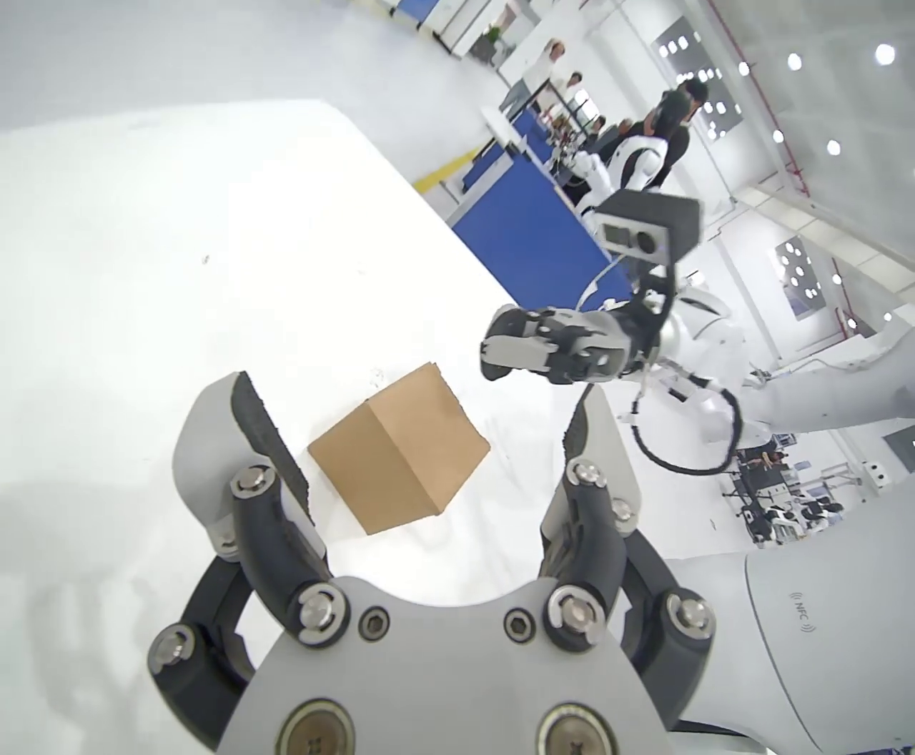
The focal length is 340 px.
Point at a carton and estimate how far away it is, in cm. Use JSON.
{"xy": [400, 456], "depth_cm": 20.5}
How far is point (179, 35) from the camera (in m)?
1.38
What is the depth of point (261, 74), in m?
1.69
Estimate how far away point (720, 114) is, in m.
4.89
